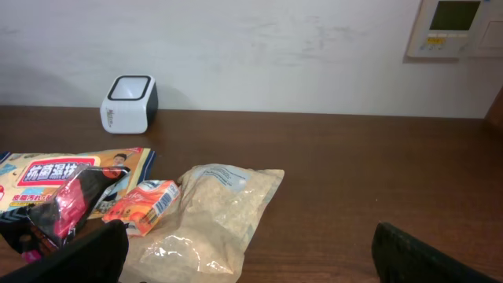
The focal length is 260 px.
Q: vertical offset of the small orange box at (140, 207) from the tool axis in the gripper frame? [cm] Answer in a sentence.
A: For the arm to point straight at the small orange box at (140, 207), its up/down shift in the gripper's frame is 11.0 cm down.
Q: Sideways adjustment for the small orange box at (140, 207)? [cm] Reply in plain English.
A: 11.9 cm to the left to line up with the small orange box at (140, 207).
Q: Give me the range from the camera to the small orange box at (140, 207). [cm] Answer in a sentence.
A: The small orange box at (140, 207) sits about 27.6 cm away.
